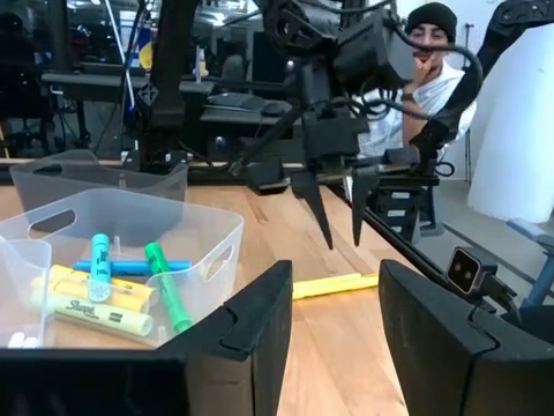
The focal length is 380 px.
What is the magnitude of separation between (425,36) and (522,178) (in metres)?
1.76

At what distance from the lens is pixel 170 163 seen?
2.435ft

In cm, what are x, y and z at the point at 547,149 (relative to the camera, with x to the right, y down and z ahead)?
(181.6, -39.3, 236.5)

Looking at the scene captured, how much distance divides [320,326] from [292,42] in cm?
30.5

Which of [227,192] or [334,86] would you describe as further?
[227,192]

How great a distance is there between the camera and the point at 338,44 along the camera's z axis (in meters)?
0.39

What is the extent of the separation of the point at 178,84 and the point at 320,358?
0.52 metres

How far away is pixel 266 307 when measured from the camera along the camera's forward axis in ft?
0.24

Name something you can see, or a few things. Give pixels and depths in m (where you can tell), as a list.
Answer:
- yellow marker (94,317): 0.355 m
- clear plastic tray (209,250)

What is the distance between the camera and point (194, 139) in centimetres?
117.6

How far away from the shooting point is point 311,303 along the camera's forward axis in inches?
16.19

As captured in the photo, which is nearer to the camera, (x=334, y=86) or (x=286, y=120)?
(x=334, y=86)

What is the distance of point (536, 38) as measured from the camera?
7.115ft

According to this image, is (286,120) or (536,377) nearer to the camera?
(536,377)

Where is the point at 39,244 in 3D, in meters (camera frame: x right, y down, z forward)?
(-0.197, 0.030, 0.324)

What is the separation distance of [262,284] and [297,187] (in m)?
0.33

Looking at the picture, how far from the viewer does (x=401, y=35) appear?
0.38 metres

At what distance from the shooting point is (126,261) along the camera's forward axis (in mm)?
430
